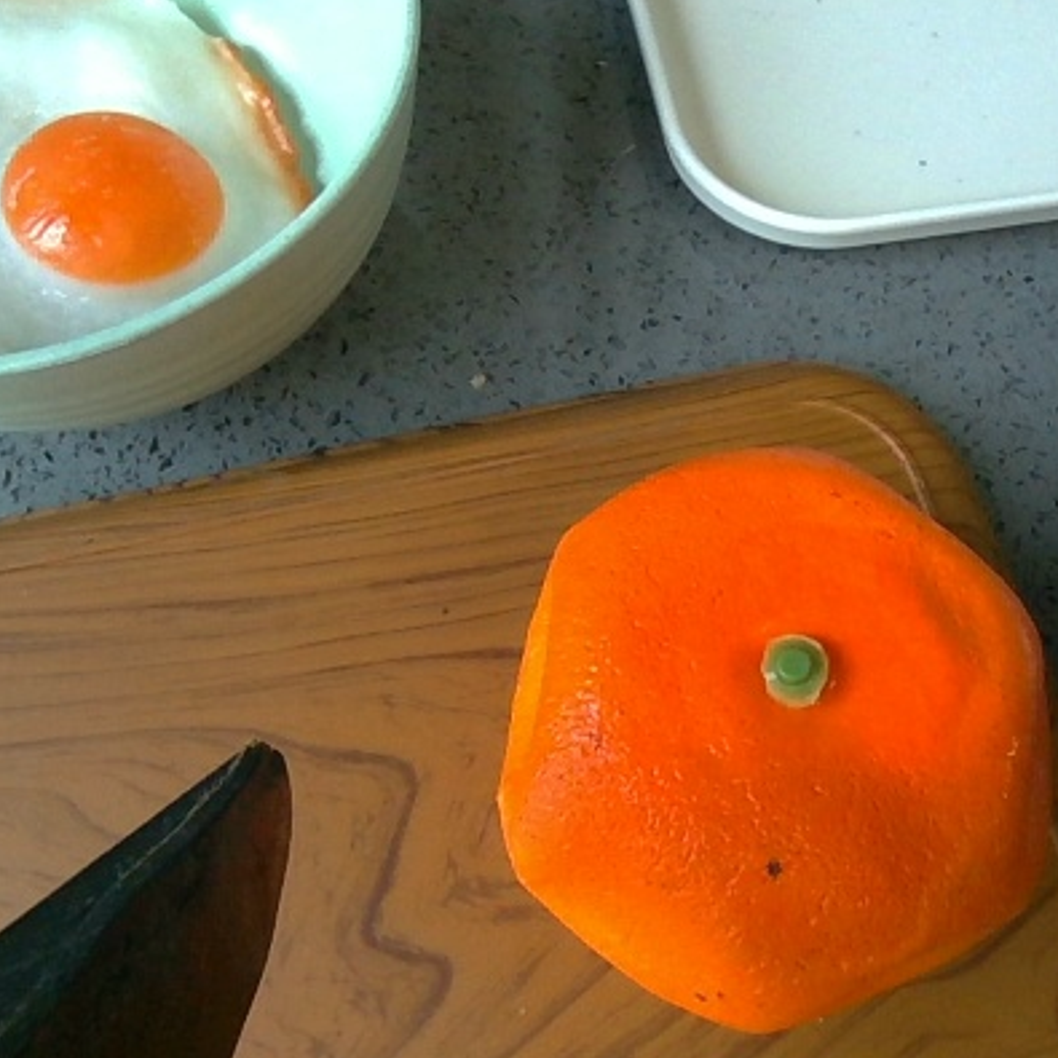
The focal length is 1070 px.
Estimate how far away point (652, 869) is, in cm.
11.5
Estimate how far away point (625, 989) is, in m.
0.16
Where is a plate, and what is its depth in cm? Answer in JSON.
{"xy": [874, 68], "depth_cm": 24.4}
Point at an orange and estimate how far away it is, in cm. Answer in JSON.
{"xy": [772, 796], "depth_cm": 11.3}
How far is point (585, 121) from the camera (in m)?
0.24
